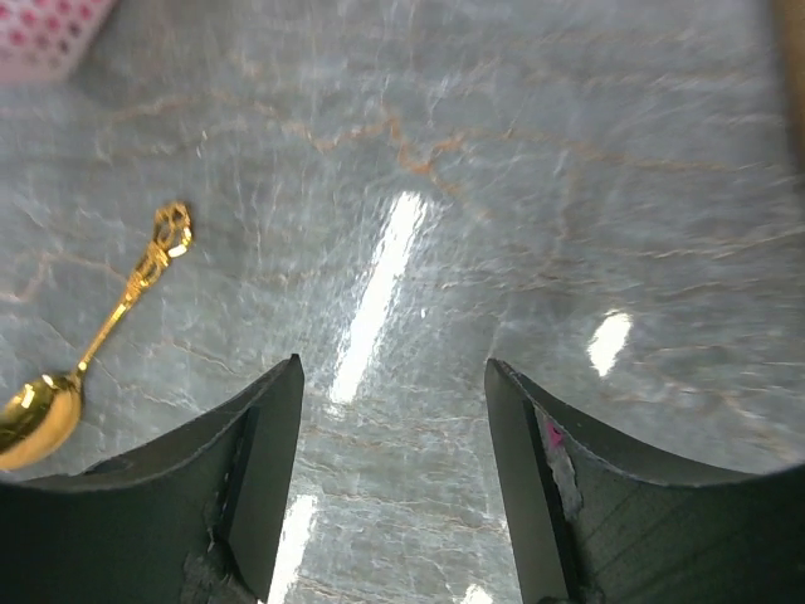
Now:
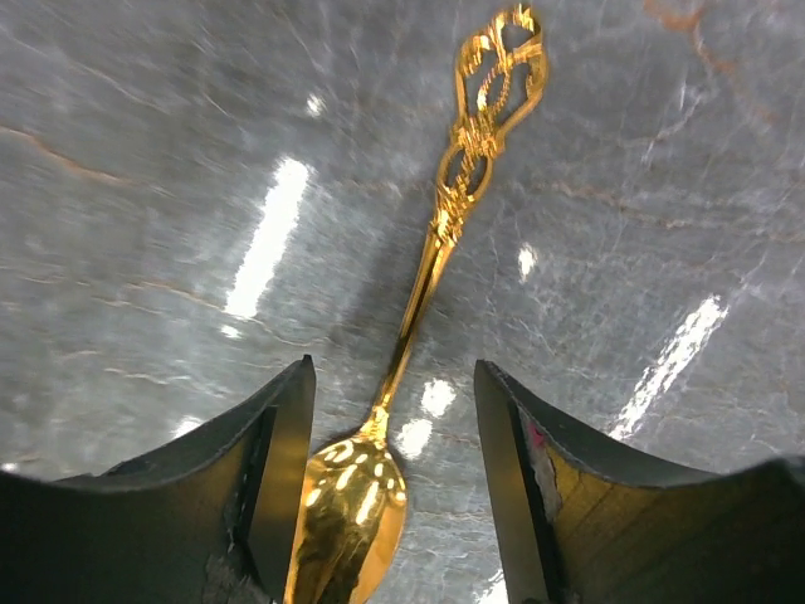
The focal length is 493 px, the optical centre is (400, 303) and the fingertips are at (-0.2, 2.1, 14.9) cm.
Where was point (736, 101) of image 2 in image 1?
[464, 207]
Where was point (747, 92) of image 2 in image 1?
[470, 202]
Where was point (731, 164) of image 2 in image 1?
[472, 244]
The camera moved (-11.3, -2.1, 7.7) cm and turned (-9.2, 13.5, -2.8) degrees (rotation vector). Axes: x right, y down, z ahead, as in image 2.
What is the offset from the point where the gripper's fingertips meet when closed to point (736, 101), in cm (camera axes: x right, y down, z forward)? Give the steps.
In image 1: (464, 207)
Lens distortion: small
With the camera's turn undone = (464, 207) rotated by (9.2, -13.5, 2.8) degrees = (354, 122)
Disparity in x = 354 - 736 = -382 px
Pixels from centre = 354 - 400 = -46 px
Depth = (focal length * move right - pixels from centre * move ahead) / disparity = (493 * (-11.3) - (-46) * 7.7) / (-382) = (-5570.9 - (-354.2)) / (-382) = -5216.7 / (-382) = 13.7 cm
Right of the camera: about 9.5 cm
Down from the camera: about -5.7 cm
From the fingertips = (right, down, depth) - fingertips = (9.5, -5.7, 13.7) - (-0.2, 2.1, 14.9) = (9.7, -7.8, -1.2) cm
Would the fingertips close on that exact spot? no
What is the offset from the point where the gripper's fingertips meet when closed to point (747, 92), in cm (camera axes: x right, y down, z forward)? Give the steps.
In image 1: (470, 202)
Lens distortion: small
With the camera's turn undone = (470, 202) rotated by (9.2, -13.5, 2.8) degrees = (361, 118)
Disparity in x = 361 - 747 = -386 px
Pixels from centre = 361 - 400 = -39 px
Depth = (focal length * move right - pixels from centre * move ahead) / disparity = (493 * (-11.3) - (-39) * 7.7) / (-386) = (-5570.9 - (-300.3)) / (-386) = -5270.6 / (-386) = 13.7 cm
Right of the camera: about 9.8 cm
Down from the camera: about -5.9 cm
From the fingertips = (right, down, depth) - fingertips = (9.8, -5.9, 13.7) - (-0.2, 2.1, 14.9) = (10.0, -8.0, -1.2) cm
Would the fingertips close on that exact spot? no
